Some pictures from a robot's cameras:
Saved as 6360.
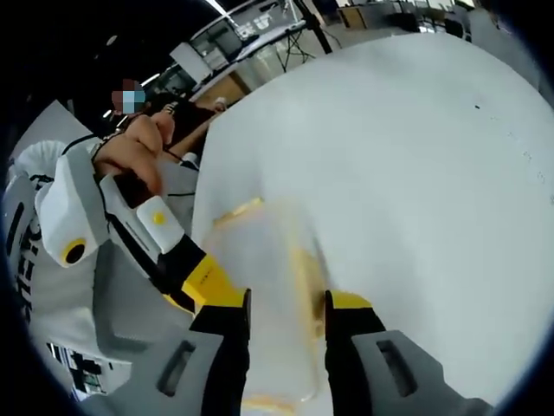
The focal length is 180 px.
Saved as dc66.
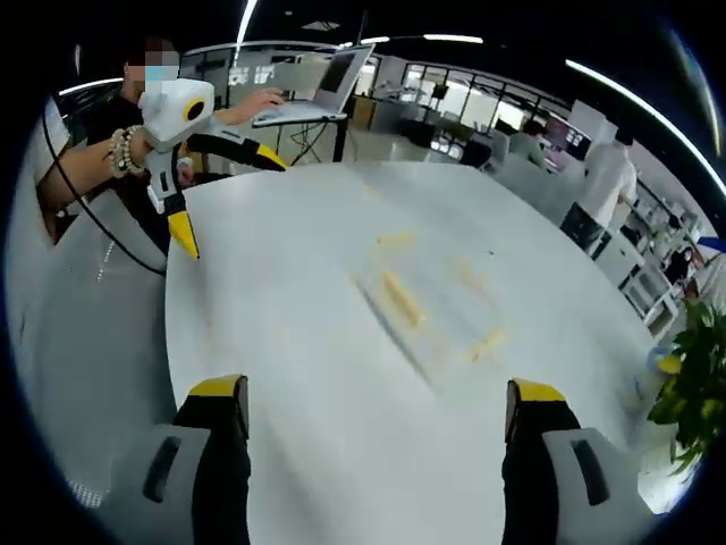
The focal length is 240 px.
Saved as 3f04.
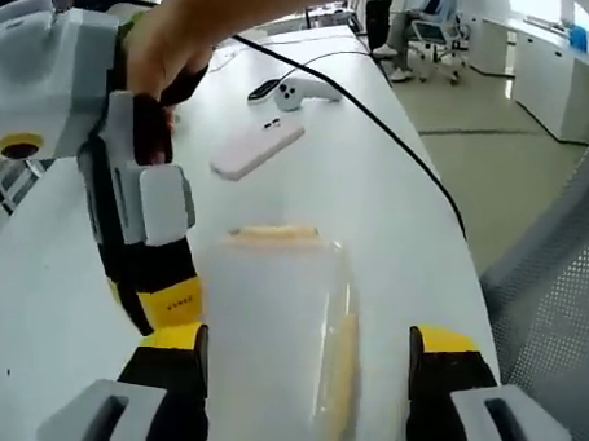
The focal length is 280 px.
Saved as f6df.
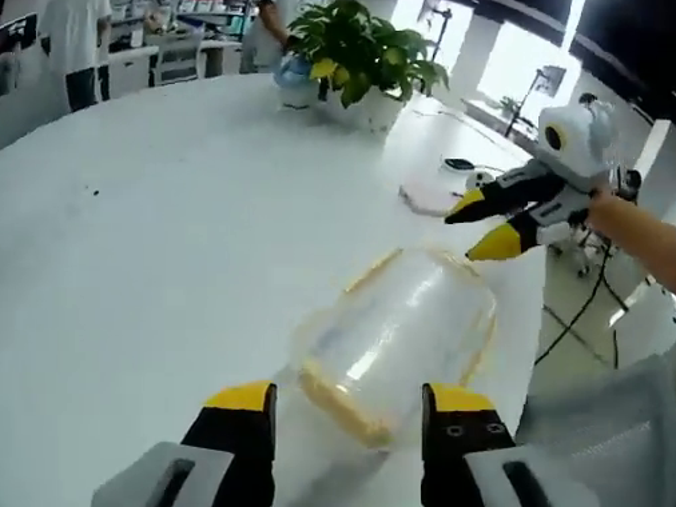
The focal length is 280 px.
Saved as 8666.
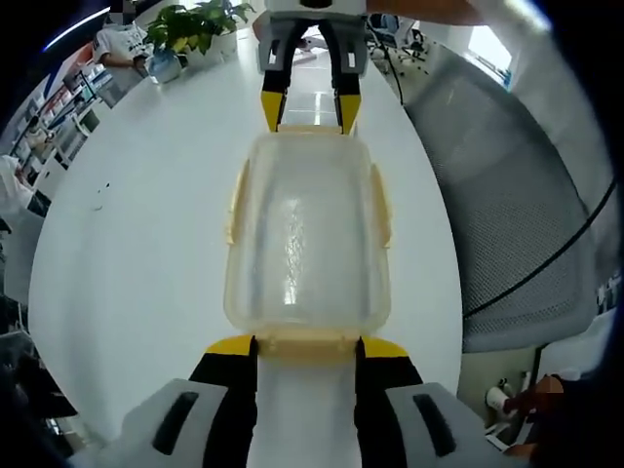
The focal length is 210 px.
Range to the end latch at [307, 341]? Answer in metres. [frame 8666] The camera is 0.104 meters from the end latch at [307, 341].
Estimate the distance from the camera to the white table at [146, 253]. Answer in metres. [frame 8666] Roughly 0.200 meters.
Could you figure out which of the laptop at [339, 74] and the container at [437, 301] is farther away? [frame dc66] The laptop.
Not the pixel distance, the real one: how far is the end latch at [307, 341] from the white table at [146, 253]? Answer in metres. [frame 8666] I get 0.229 meters.
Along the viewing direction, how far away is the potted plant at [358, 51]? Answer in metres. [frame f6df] I'd estimate 0.481 meters.
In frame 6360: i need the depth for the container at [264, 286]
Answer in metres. About 0.200 meters from the camera.
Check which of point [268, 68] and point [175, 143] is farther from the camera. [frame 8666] Point [175, 143], by depth.
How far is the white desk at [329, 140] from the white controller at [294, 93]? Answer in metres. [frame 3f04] ~0.159 meters
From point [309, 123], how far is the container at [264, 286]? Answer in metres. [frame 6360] They're about 0.264 meters apart.
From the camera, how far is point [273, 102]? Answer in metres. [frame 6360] It's 0.399 meters away.
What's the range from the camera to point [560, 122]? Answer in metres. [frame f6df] 0.166 meters, roughly.
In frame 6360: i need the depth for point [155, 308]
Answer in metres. Around 0.216 meters.
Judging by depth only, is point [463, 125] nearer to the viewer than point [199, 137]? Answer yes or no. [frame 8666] Yes.
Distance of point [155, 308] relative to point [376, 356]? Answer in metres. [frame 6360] ~0.320 meters
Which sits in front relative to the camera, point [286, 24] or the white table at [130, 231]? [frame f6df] Looks like the white table at [130, 231].
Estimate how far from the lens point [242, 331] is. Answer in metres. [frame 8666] Estimated at 0.171 meters.
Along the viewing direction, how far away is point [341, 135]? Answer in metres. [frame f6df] It's roughly 0.610 meters from the lens.
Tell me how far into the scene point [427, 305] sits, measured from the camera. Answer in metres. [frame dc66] Roughly 0.332 meters from the viewpoint.
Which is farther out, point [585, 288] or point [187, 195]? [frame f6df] It's point [585, 288].
